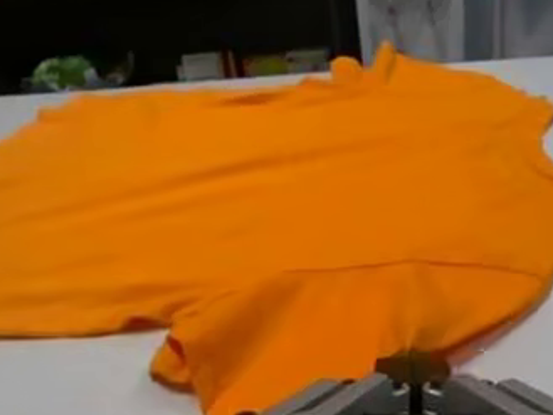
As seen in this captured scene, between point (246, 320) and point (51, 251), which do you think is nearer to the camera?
point (246, 320)

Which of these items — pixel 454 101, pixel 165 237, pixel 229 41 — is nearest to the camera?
pixel 165 237

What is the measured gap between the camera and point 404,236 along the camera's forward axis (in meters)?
0.327

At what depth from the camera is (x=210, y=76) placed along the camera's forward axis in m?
2.002

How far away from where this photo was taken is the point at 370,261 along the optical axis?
30.9 cm

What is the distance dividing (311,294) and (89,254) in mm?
166

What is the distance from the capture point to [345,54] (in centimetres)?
189.8

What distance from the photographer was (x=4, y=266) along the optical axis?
0.387 meters

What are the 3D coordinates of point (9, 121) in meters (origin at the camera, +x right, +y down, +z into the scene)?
(-0.298, -0.096, 0.708)

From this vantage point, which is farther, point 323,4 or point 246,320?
point 323,4

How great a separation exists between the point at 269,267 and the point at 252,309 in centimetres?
5.9

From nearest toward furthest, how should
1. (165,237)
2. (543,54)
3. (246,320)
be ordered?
(246,320) < (165,237) < (543,54)

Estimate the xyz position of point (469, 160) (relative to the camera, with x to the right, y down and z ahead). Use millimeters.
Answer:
(144, -36, 400)

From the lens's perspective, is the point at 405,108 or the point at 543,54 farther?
the point at 543,54

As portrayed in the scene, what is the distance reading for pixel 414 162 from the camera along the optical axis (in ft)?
1.364

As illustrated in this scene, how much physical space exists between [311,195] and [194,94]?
1.025ft

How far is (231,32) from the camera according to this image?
2.043 meters

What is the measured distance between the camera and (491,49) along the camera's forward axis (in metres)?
1.784

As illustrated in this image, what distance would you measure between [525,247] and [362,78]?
0.378m

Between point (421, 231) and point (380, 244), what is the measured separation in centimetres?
2.7

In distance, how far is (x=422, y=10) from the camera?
150.4cm

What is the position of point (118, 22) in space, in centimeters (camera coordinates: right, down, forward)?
(-54.0, -64.9, 213.4)

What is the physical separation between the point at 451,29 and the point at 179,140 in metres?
1.199
